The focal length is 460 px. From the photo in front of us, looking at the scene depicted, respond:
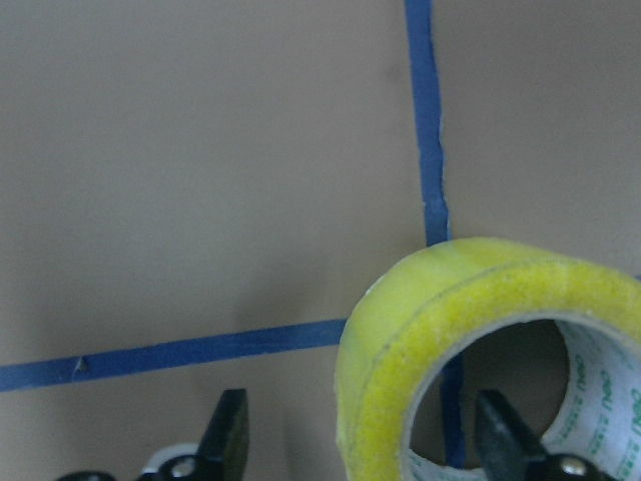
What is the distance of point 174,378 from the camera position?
0.589ft

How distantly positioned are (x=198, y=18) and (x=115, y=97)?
41 millimetres

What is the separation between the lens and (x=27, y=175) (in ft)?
0.548

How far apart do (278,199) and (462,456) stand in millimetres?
127

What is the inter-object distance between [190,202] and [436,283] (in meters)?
0.092

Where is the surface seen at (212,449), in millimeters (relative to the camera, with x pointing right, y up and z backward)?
(-28, -52, -115)

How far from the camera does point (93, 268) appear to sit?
0.566 ft

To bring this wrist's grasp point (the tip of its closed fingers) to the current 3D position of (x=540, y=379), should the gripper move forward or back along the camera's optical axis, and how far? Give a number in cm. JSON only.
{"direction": "forward", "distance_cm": 2.4}

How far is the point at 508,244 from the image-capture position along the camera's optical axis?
16.8 cm

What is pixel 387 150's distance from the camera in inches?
6.70

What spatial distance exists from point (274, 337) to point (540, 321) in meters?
0.103

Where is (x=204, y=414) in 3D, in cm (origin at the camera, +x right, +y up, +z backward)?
(-4.7, -6.9, -18.2)

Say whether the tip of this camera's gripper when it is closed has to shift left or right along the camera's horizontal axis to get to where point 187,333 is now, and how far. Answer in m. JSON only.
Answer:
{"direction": "left", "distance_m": 0.064}

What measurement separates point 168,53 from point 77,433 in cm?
14.9

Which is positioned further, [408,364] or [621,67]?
[621,67]

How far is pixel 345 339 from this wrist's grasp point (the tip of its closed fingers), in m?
0.025

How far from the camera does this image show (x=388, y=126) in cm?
16.9

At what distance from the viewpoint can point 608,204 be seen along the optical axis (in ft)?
0.581

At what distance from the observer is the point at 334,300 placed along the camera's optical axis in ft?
0.582

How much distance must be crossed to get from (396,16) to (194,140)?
8.4cm

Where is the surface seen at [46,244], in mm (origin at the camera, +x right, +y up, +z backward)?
(-103, -2, -171)

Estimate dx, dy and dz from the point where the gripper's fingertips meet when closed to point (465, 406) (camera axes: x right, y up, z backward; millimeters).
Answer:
(44, -8, -24)

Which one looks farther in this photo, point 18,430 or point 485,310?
point 18,430

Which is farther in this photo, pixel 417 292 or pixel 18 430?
pixel 18 430

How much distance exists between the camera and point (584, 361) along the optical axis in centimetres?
16.8
